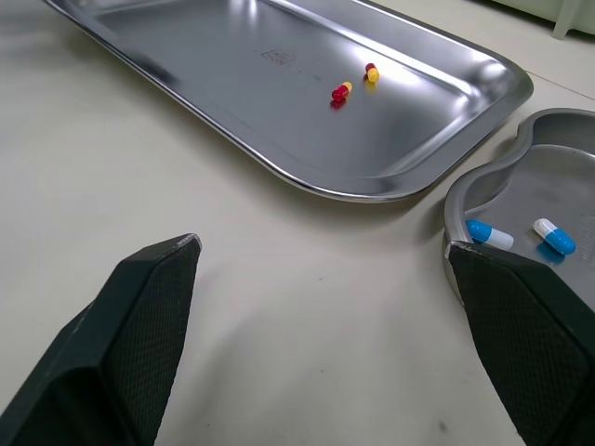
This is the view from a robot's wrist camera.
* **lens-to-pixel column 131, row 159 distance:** 6.8 in
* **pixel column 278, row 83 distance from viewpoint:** 9.8 in
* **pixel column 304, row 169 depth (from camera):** 5.8 in
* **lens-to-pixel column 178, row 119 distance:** 7.9 in
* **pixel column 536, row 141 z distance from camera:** 8.2 in
